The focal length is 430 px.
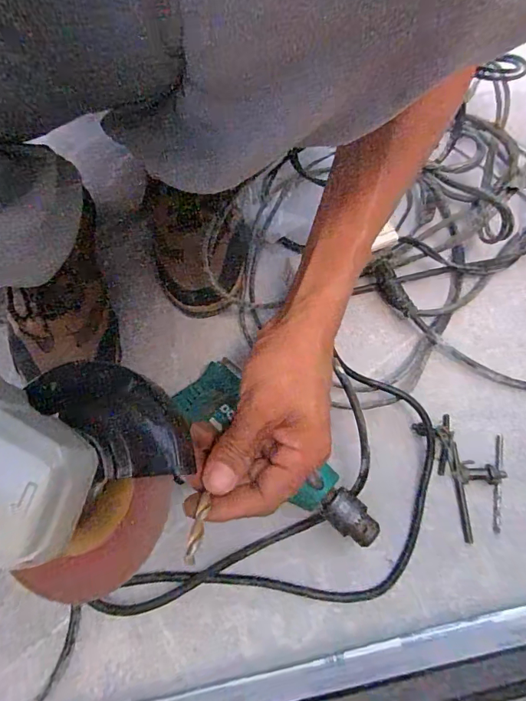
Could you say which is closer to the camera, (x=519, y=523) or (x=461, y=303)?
(x=519, y=523)

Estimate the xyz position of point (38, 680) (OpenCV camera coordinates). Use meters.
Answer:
(-0.167, 0.244, 0.329)

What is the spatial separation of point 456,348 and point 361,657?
0.888ft

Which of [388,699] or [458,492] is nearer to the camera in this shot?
[388,699]

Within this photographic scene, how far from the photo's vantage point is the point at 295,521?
1.215 ft

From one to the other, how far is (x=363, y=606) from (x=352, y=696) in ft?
0.19

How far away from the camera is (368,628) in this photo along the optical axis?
1.131ft

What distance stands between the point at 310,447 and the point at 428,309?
0.912 ft

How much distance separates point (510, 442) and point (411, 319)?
137mm

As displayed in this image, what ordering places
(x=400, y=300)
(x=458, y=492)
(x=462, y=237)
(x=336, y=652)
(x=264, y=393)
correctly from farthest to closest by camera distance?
(x=462, y=237), (x=400, y=300), (x=458, y=492), (x=336, y=652), (x=264, y=393)

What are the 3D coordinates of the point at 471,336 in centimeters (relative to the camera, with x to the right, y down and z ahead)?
(20.7, -1.5, 43.5)

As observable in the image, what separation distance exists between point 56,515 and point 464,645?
1.034 ft

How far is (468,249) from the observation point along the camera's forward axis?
0.47m

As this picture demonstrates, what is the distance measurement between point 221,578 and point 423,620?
15.7 centimetres

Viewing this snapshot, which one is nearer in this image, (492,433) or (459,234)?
(492,433)

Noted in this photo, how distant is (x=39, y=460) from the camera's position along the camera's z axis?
158 millimetres

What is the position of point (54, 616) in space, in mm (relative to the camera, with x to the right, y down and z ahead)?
(-166, 210, 348)

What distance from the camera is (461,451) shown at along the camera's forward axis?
38.8cm

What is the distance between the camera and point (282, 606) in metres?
0.35

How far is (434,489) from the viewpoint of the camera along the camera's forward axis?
0.38 metres

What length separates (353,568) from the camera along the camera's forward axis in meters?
0.36

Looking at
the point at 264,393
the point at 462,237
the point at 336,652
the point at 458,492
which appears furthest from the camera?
the point at 462,237

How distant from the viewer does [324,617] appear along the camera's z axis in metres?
0.35
